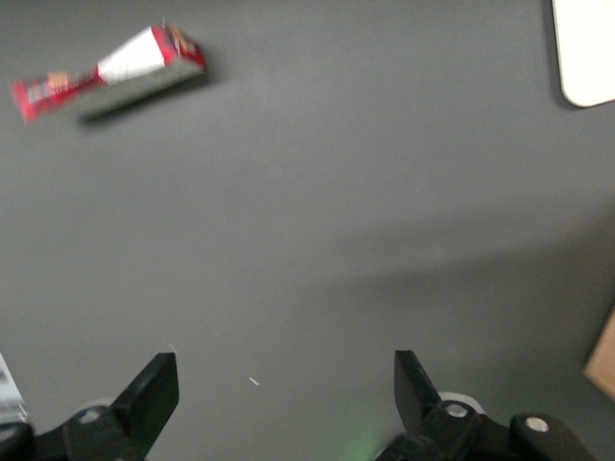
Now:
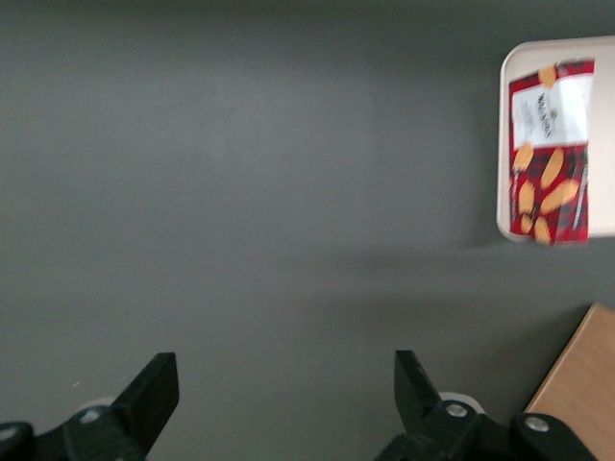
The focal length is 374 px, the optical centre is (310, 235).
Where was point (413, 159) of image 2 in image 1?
[464, 42]
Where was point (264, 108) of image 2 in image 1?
[300, 24]
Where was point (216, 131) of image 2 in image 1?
[257, 61]
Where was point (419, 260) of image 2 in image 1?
[487, 149]
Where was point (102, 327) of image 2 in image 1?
[186, 284]
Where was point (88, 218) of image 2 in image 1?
[152, 179]
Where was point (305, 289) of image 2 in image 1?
[375, 204]
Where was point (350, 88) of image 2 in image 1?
out of view
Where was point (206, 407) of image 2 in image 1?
[299, 342]
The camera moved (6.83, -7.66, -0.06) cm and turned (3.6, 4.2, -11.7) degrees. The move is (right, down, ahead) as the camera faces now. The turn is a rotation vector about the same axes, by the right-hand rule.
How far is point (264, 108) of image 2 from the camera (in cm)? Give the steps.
Match in image 1: (300, 24)
Lens distortion: small
Without the rotation = (300, 24) rotated by (-3.6, -4.2, 11.7) degrees = (313, 53)
Parallax in y = 53 - 108 = -55 px
Pixels from centre = 53 - 235 = -182 px
Depth = (focal length * move down - pixels from centre * move ahead) / parallax = (374 * (-7.66) - (-182) * (-0.06)) / (-55) = (-2864.84 - 10.92) / (-55) = -2875.76 / (-55) = 52.3 cm
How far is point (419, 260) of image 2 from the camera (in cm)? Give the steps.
Match in image 1: (487, 149)
Lens distortion: small
Without the rotation = (487, 149) rotated by (-3.6, -4.2, 11.7) degrees = (464, 209)
Parallax in y = 209 - 260 = -51 px
Pixels from centre = 209 - 235 = -26 px
Depth = (focal length * move down - pixels from centre * move ahead) / parallax = (374 * (-7.66) - (-26) * (-0.06)) / (-51) = (-2864.84 - 1.56) / (-51) = -2866.4 / (-51) = 56.2 cm
